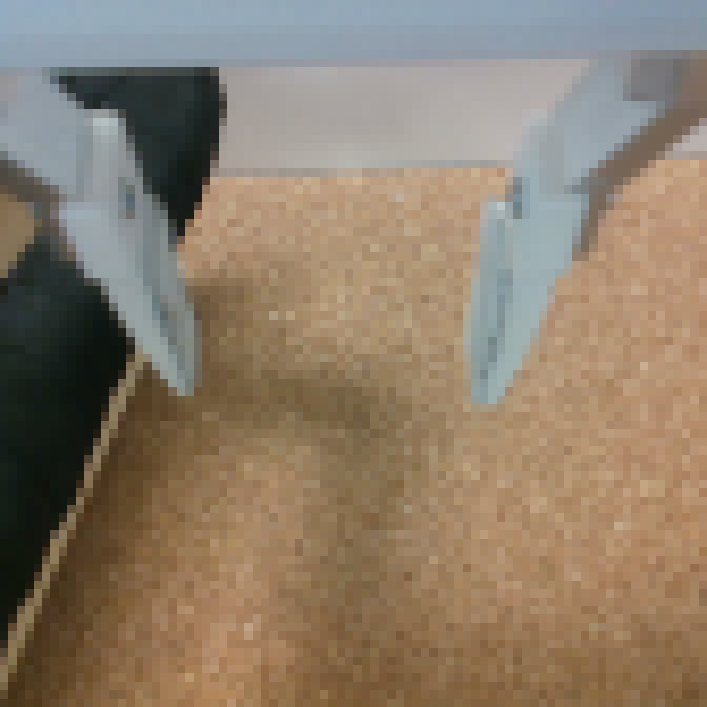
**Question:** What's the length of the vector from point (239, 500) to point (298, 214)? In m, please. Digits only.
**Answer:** 0.169

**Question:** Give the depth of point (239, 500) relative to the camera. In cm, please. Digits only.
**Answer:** 33.7

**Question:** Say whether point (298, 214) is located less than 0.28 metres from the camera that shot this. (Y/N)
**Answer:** N

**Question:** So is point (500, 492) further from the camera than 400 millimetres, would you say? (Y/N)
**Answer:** N

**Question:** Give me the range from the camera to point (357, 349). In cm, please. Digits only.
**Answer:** 38.0

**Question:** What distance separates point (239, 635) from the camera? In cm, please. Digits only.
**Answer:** 30.0

